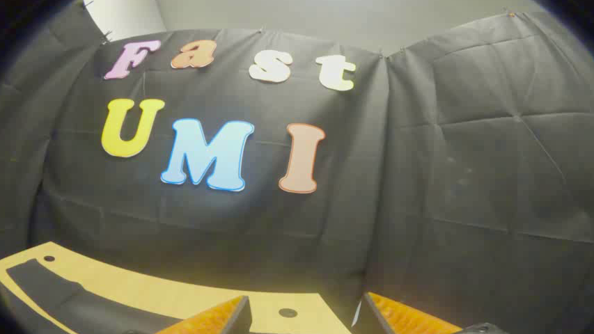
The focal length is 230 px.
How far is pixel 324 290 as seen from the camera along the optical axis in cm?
72.4

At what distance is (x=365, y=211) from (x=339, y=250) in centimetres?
19.7

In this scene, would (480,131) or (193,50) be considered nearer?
(480,131)

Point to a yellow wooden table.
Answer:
(173, 294)

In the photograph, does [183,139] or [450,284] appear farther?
[183,139]

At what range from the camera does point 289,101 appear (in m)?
0.82

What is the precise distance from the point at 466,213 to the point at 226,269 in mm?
825

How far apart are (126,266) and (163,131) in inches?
22.63

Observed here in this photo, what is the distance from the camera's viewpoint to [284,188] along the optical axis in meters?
0.74

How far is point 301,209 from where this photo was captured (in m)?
0.76

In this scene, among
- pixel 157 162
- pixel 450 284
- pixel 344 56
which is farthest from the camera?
pixel 344 56

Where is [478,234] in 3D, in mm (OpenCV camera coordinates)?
(547, 206, 475)

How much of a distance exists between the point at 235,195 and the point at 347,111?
56.8cm

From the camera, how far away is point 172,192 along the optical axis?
66.7 centimetres

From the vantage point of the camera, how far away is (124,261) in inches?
21.92

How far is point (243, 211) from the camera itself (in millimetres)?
712

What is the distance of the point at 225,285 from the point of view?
0.65m

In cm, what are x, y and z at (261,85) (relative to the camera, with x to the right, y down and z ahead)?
(-14.1, -36.9, 82.2)
